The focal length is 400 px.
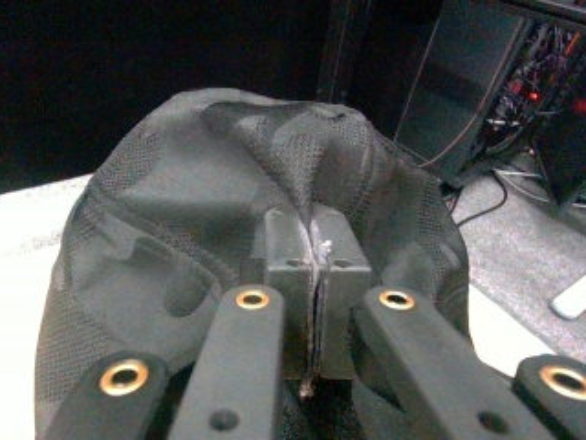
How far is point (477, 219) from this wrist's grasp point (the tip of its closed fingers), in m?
1.66

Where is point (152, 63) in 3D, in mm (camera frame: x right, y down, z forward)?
(-421, -471, 1161)

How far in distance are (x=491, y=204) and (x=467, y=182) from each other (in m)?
0.13

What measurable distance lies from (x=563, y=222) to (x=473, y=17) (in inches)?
36.47

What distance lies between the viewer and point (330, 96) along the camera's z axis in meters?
1.47

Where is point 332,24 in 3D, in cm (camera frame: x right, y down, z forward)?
(12.9, -64.9, 133.4)

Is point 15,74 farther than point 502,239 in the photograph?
No

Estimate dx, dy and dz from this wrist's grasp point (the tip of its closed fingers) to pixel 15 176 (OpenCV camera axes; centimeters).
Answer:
(-86.9, -14.4, 105.8)

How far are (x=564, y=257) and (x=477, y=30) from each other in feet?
2.83

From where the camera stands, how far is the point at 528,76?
5.555 ft

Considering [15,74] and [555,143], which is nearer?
[15,74]

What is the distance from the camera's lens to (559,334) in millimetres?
1233

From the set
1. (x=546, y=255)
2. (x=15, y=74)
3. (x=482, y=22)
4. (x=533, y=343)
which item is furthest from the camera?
(x=546, y=255)

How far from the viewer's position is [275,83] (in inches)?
57.43

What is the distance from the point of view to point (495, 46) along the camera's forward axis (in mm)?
1212

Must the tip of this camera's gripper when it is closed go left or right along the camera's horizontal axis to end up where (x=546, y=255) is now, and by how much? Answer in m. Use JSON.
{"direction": "right", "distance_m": 0.906}

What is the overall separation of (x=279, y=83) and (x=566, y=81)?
3.816 feet

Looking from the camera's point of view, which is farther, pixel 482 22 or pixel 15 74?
pixel 482 22

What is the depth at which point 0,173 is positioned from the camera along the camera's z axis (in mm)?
1136

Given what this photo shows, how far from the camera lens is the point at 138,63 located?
113.8 cm

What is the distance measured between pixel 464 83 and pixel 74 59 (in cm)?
118.9

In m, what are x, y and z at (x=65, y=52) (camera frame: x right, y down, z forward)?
(-0.610, -0.449, 1.011)

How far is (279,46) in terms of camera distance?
136.0 cm

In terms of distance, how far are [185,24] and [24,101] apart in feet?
1.65

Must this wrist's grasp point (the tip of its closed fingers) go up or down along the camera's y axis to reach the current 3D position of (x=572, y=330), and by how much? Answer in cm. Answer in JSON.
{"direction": "down", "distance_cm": 32.2}

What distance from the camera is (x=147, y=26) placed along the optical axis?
1.09m

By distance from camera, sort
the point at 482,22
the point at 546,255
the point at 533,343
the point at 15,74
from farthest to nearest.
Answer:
the point at 546,255 → the point at 482,22 → the point at 15,74 → the point at 533,343
